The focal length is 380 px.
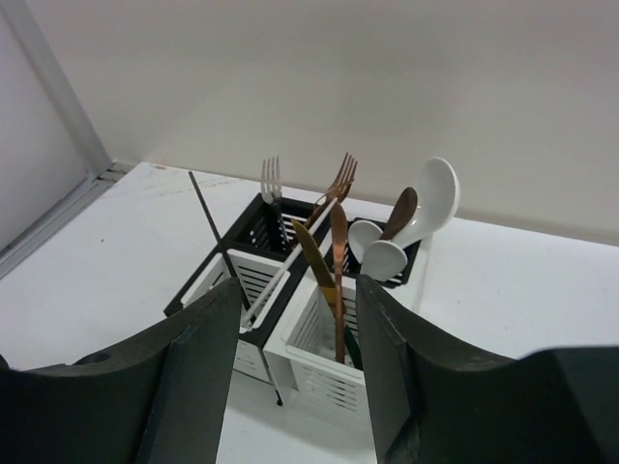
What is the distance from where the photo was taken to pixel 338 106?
553 mm

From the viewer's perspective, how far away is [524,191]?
0.54m

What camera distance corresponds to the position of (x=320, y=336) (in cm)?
42.1

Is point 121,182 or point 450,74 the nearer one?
point 450,74

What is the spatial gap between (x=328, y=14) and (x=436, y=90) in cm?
16.6

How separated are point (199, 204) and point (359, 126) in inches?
12.26

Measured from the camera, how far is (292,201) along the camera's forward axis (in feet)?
1.50

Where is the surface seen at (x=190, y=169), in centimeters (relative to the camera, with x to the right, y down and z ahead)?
(-24.3, -13.0, 76.4)

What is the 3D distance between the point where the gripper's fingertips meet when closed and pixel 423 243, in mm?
270

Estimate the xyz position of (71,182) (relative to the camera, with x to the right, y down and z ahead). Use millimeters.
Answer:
(-528, -115, 831)

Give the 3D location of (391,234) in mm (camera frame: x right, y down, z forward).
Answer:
(83, 0, 399)

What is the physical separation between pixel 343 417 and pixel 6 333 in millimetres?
468

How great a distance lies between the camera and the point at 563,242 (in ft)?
1.79

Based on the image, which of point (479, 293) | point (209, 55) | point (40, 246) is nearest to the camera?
point (479, 293)

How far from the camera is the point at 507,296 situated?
489mm

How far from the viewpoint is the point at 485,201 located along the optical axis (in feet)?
1.89

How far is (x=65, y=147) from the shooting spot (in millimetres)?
798

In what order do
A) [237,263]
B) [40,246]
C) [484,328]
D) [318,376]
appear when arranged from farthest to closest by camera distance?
1. [40,246]
2. [484,328]
3. [237,263]
4. [318,376]

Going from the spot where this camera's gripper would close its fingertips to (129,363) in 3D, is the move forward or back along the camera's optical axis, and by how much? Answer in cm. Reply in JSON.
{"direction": "back", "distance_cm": 8.3}

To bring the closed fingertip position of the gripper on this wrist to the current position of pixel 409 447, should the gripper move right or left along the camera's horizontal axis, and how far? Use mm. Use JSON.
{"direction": "right", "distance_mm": 23}

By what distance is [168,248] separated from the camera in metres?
0.60

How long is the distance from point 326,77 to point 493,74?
0.21 meters

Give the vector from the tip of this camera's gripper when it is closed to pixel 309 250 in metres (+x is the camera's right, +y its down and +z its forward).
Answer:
(0.003, -0.004, 0.210)

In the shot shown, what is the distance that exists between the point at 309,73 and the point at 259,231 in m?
0.24

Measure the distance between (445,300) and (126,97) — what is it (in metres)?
0.64

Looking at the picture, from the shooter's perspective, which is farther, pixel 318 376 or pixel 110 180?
pixel 110 180

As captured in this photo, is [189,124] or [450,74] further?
[189,124]
